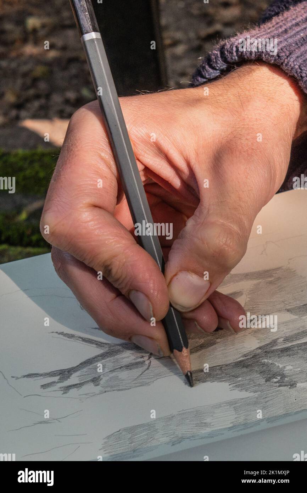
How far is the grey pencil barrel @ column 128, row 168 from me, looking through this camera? approx. 0.282 m
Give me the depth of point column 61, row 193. approx. 0.280 m
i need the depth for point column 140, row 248 approx. 0.278 m
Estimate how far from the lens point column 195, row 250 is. approx. 0.277 m
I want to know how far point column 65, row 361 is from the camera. approx. 0.292 m
